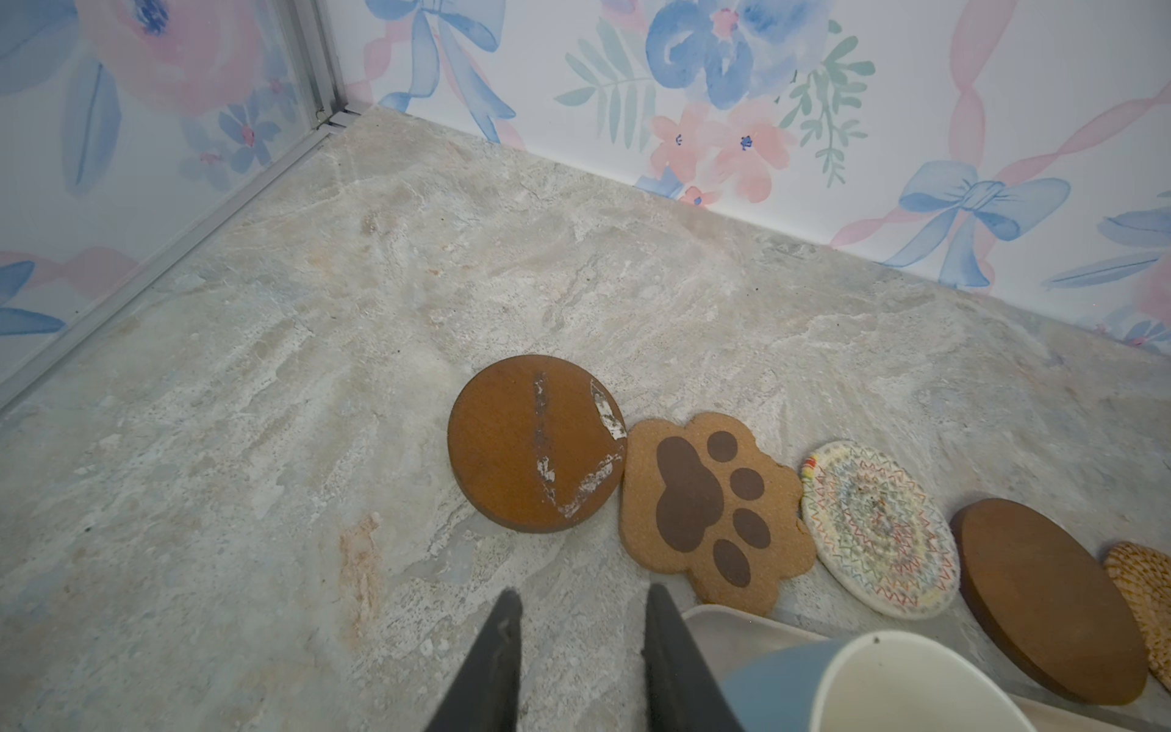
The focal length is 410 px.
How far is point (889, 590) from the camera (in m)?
0.241
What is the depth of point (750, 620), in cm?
21.1
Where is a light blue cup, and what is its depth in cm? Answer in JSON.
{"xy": [876, 682], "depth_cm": 14.2}
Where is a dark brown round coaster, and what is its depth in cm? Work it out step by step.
Location: (534, 425)
Edges: (448, 443), (626, 443)
Size in the image = 626 - 448 = 178 px
Physical size ≈ 10.6 cm
Depth = focal length * physical size / size in the image = 410 * 10.6 / 178 = 24.4 cm
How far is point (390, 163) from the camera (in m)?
0.386
